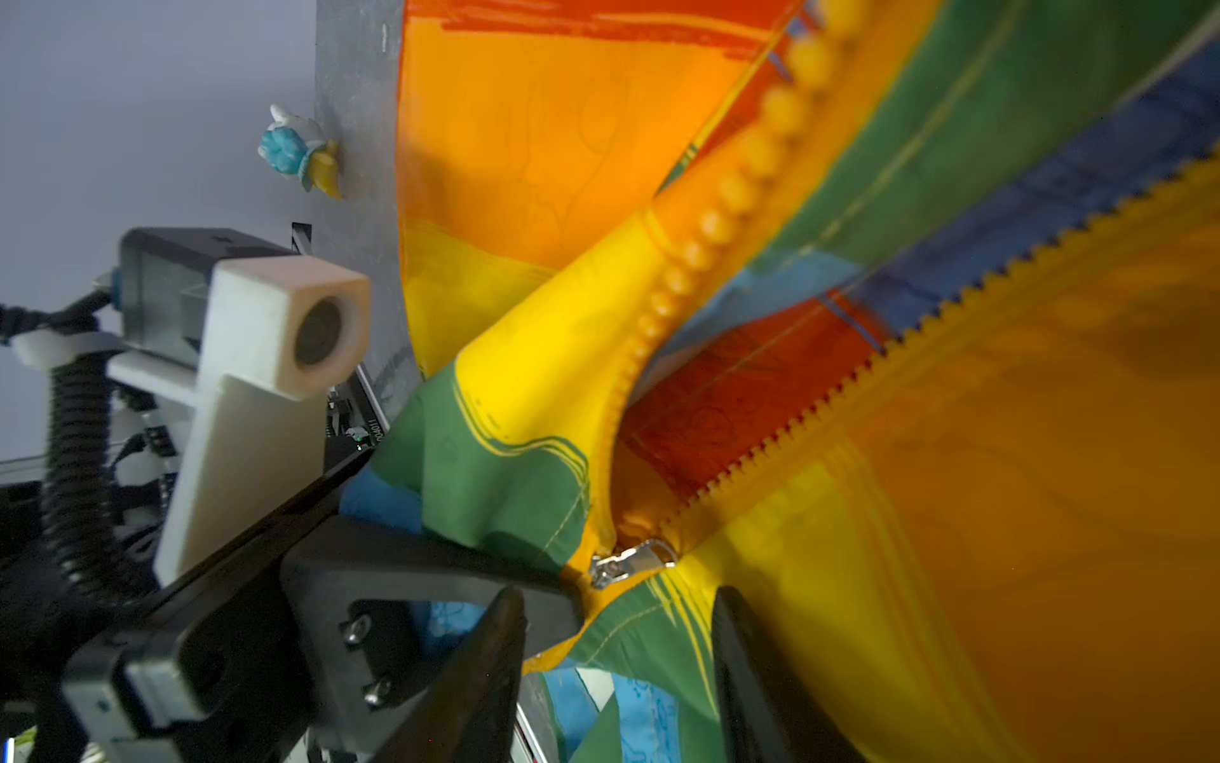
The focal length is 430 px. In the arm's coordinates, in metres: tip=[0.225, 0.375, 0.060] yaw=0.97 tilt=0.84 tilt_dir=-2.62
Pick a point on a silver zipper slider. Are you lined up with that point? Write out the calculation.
Silver zipper slider: at (628, 561)
Going straight down, the gripper lands at: (659, 577)
Error right in the image ≈ -0.006 m
Error up in the image ≈ 0.004 m
Image right, in the arm's axes = (cos(yaw), sin(yaw)) = (cos(0.97), sin(0.97)) = (0.565, 0.825)
Image up, in the arm's axes = (-sin(yaw), cos(yaw)) = (-0.825, 0.565)
Move = error right × image right + error up × image up = -0.006 × (0.565, 0.825) + 0.004 × (-0.825, 0.565) = (-0.007, -0.003) m
New position = tip + move = (0.225, 0.375) + (-0.007, -0.003) = (0.218, 0.372) m
Distance to move = √((-0.007)² + (-0.003)²) = 0.008 m
Lined up (within 0.02 m)? 0.008 < 0.02, so yes
